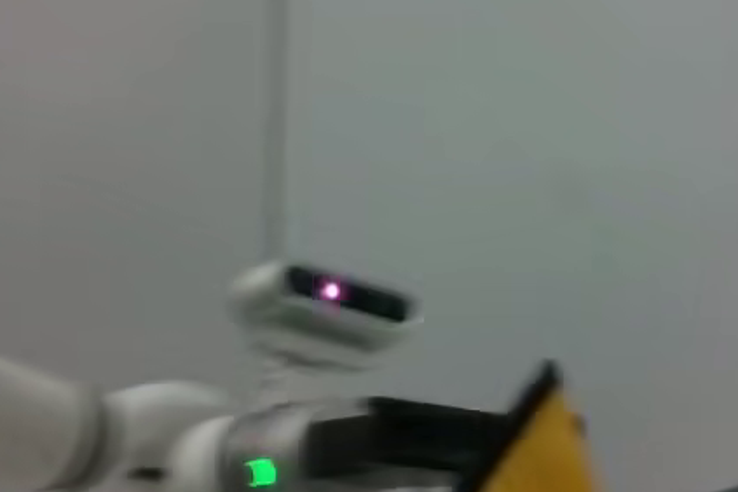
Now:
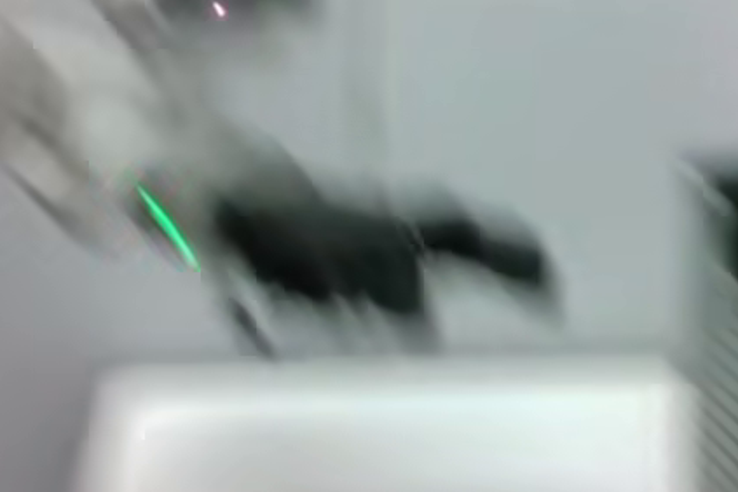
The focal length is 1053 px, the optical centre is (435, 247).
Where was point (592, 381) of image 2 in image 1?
out of view
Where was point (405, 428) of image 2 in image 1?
out of view
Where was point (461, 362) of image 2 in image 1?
out of view
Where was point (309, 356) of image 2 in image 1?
out of view
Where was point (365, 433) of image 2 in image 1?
out of view
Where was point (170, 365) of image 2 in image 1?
out of view
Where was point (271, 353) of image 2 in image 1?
out of view
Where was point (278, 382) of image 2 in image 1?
out of view
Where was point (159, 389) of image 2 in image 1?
out of view
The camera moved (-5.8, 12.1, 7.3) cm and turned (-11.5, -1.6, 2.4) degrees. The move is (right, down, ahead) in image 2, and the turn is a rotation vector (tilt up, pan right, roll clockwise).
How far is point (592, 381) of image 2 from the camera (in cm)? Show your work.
Same point in image 1: out of view, so can't triangulate
Depth by eye ≈ 79.4 cm
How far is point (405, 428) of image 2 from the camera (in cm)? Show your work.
Same point in image 1: out of view, so can't triangulate
Depth by eye ≈ 73.2 cm
